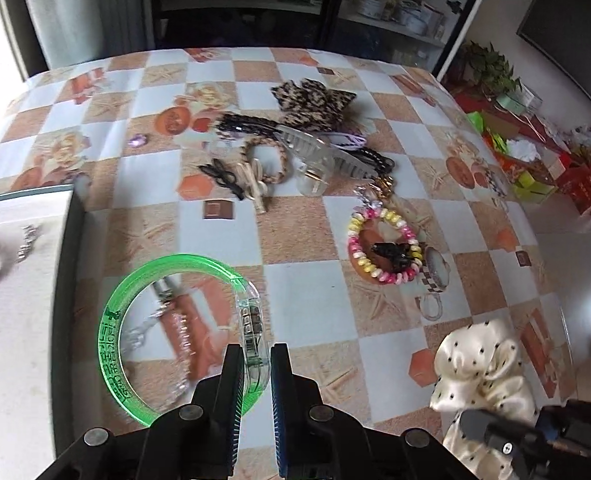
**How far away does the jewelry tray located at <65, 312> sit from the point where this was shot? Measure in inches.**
About 6.7 in

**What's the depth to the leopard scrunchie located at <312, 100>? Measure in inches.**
About 12.4 in

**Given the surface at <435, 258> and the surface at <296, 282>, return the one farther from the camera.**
The surface at <435, 258>

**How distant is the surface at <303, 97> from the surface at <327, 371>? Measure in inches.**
About 10.7 in

